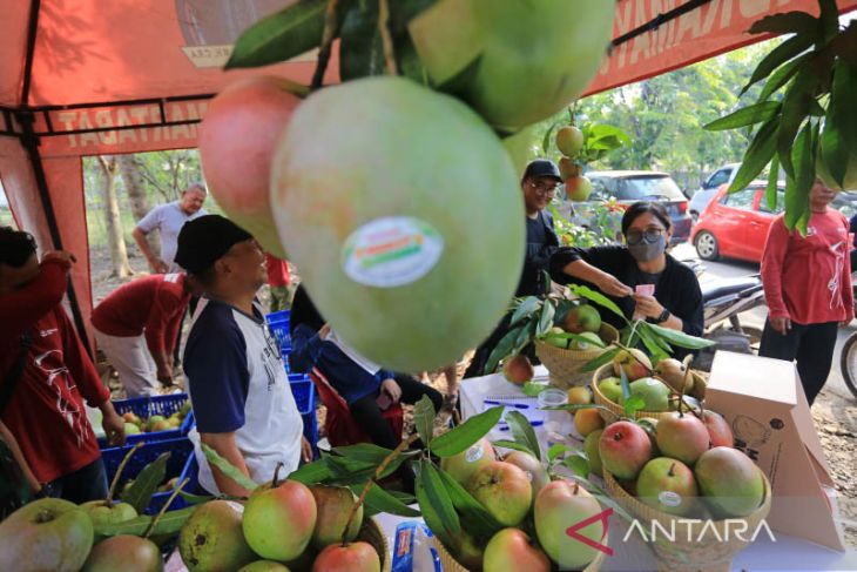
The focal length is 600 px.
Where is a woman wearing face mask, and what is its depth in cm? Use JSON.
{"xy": [638, 273], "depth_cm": 239.2}
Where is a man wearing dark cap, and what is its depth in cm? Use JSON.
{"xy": [235, 361], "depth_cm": 153.4}
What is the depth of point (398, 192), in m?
0.461
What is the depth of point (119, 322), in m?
3.041
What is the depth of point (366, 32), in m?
0.520
